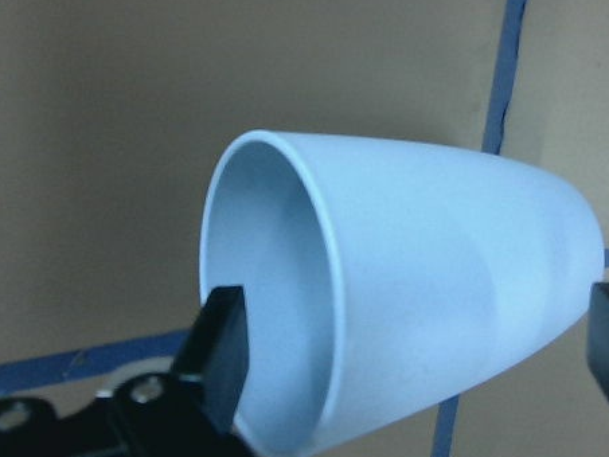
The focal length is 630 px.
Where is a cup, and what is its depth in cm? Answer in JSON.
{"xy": [405, 269], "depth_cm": 13.5}
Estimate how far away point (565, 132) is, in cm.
25.2
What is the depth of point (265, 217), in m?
0.182
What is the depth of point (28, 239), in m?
0.167
